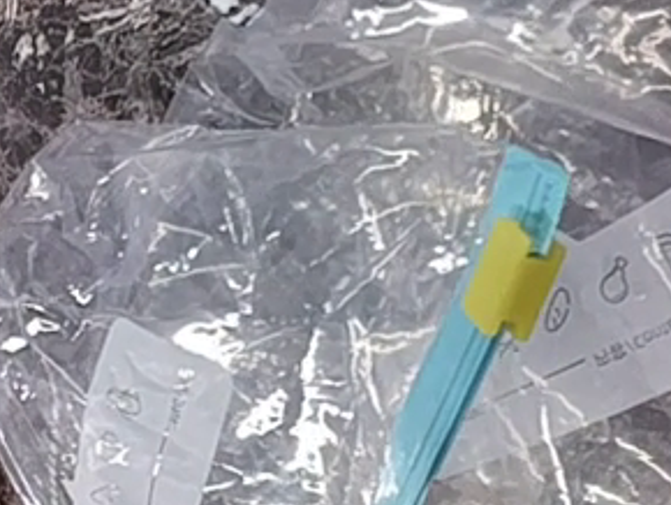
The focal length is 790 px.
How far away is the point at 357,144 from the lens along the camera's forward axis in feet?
0.602

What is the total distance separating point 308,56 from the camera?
19.2cm

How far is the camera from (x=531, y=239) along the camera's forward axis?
0.334ft

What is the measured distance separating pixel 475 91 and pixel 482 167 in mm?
17

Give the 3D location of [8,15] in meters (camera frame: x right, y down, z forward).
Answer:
(-0.134, -0.095, 0.295)

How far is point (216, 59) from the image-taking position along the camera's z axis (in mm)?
217

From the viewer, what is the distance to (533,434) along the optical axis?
16.3cm

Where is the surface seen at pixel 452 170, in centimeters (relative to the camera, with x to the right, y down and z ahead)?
(2.5, -1.8, 16.9)

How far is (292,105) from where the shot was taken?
195mm

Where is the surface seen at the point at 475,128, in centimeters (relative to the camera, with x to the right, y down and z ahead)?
(3.0, -2.6, 16.6)

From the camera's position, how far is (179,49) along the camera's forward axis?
8.94 inches

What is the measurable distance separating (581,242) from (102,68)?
17.2cm

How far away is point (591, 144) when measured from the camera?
0.493ft

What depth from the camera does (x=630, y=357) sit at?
148mm
